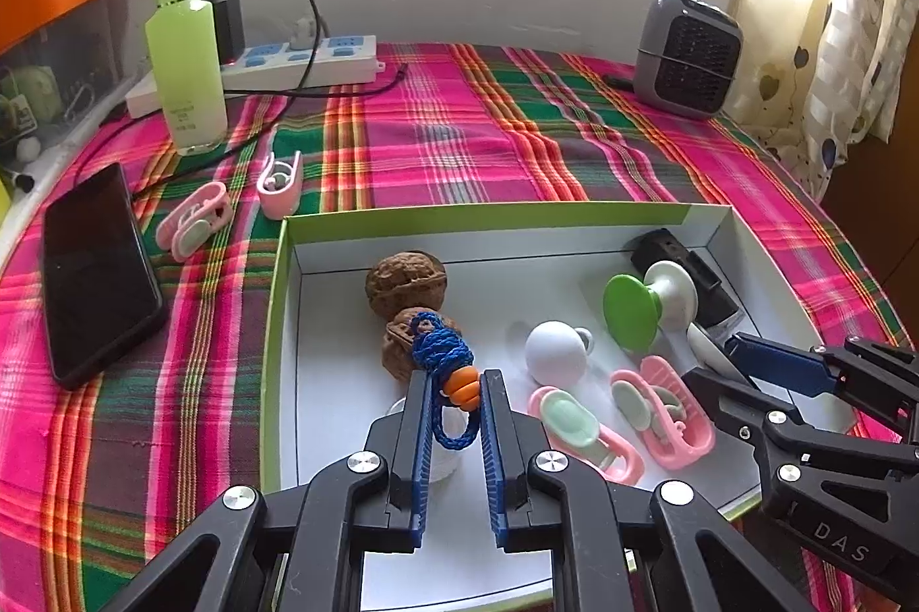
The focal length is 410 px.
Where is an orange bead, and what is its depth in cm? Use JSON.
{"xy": [463, 386], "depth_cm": 11.5}
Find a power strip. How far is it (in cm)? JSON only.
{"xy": [346, 59], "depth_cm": 30.6}
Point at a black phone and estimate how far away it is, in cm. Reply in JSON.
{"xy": [104, 303], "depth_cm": 14.5}
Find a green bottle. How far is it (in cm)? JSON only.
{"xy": [181, 35], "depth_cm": 17.9}
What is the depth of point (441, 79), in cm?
34.4
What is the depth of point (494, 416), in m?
0.096
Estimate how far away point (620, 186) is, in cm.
25.6
